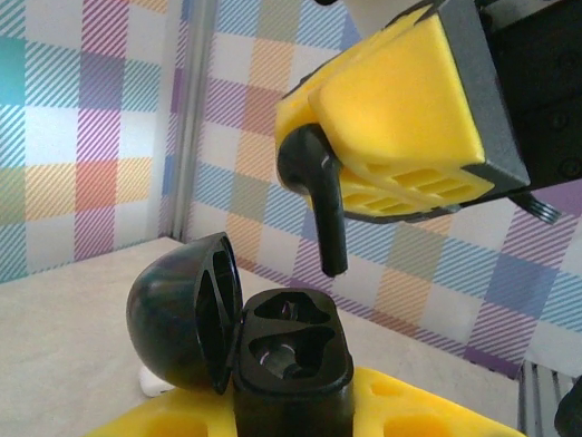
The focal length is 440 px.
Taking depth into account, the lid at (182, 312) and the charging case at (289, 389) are 20 mm apart.
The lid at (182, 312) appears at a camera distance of 66 mm.
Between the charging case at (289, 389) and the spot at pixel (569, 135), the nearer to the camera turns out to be the charging case at (289, 389).
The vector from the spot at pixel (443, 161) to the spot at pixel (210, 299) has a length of 56 mm.
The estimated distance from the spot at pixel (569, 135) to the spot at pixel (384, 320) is 731 mm.
